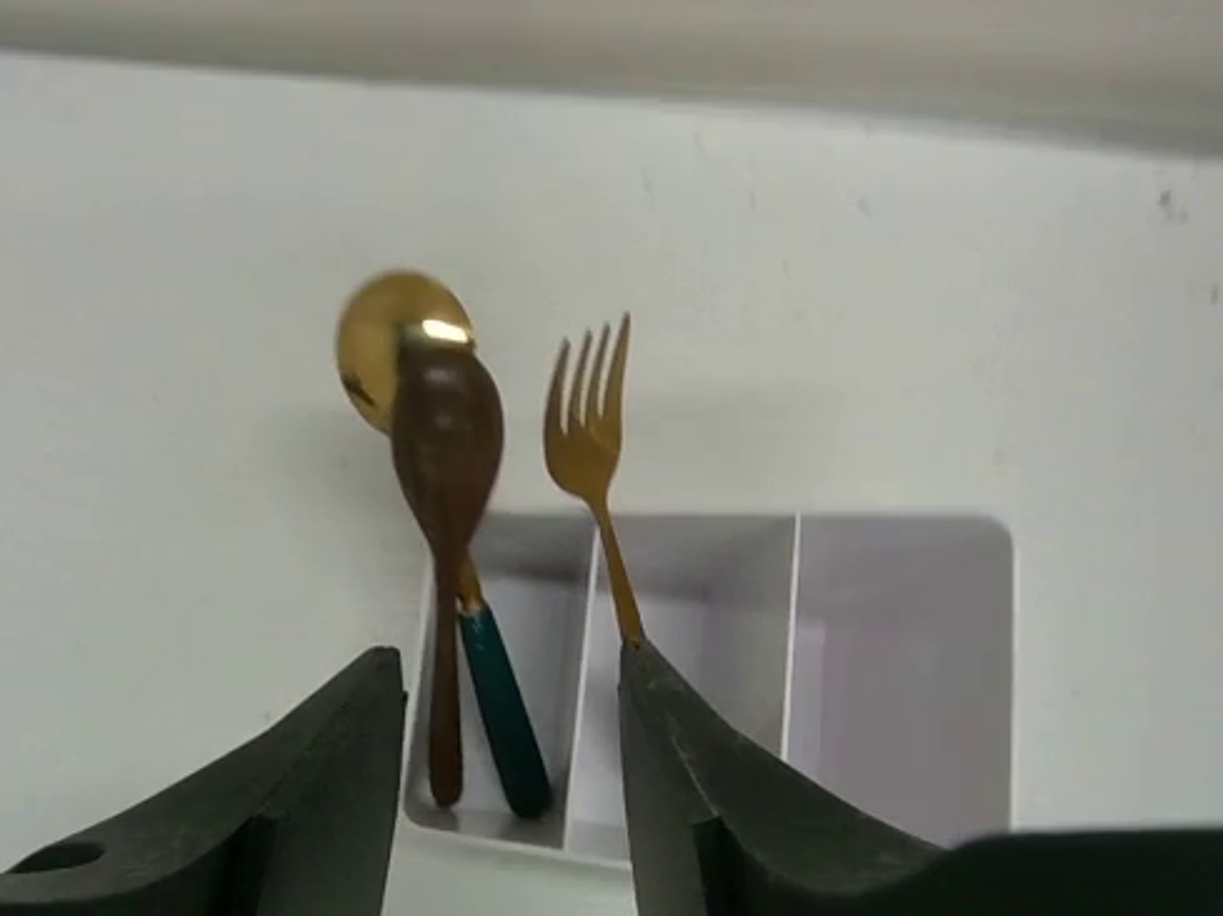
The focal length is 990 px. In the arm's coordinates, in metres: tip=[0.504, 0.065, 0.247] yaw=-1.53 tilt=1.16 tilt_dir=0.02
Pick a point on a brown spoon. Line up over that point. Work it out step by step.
Brown spoon: pixel (448, 404)
Spot straight below the gripper: (504, 755)
Offset right in the picture ≈ -0.016 m
Offset up in the picture ≈ 0.086 m
Picture right, in the arm's axes = (cos(yaw), sin(yaw)) = (cos(-1.53), sin(-1.53)) = (0.041, -0.999)
Picture up, in the arm's axes = (-sin(yaw), cos(yaw)) = (0.999, 0.041)
Move = offset right × picture right + offset up × picture up = -0.016 × (0.041, -0.999) + 0.086 × (0.999, 0.041) = (0.085, 0.020) m
Goal = tip + move = (0.504, 0.065) + (0.085, 0.020) = (0.589, 0.085) m
Distance to move = √(0.085² + 0.020²) = 0.087 m
Already lined up (within 0.02 m)? 0.087 ≥ 0.02, so no
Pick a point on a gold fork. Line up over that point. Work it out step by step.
Gold fork: pixel (581, 436)
Spot straight below the gripper: (504, 755)
Offset right in the picture ≈ 0.019 m
Offset up in the picture ≈ 0.074 m
Picture right, in the arm's axes = (cos(yaw), sin(yaw)) = (cos(-1.53), sin(-1.53)) = (0.041, -0.999)
Picture up, in the arm's axes = (-sin(yaw), cos(yaw)) = (0.999, 0.041)
Move = offset right × picture right + offset up × picture up = 0.019 × (0.041, -0.999) + 0.074 × (0.999, 0.041) = (0.075, -0.016) m
Goal = tip + move = (0.504, 0.065) + (0.075, -0.016) = (0.579, 0.049) m
Distance to move = √(0.075² + (-0.016)²) = 0.077 m
Already lined up (within 0.02 m)? 0.077 ≥ 0.02, so no
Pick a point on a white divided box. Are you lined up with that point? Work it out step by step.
White divided box: pixel (849, 636)
Spot straight below the gripper: (504, 755)
Offset right in the picture ≈ 0.123 m
Offset up in the picture ≈ 0.041 m
Picture right, in the arm's axes = (cos(yaw), sin(yaw)) = (cos(-1.53), sin(-1.53)) = (0.041, -0.999)
Picture up, in the arm's axes = (-sin(yaw), cos(yaw)) = (0.999, 0.041)
Move = offset right × picture right + offset up × picture up = 0.123 × (0.041, -0.999) + 0.041 × (0.999, 0.041) = (0.046, -0.121) m
Goal = tip + move = (0.504, 0.065) + (0.046, -0.121) = (0.550, -0.056) m
Distance to move = √(0.046² + (-0.121)²) = 0.129 m
Lined up (within 0.02 m)? 0.129 ≥ 0.02, so no
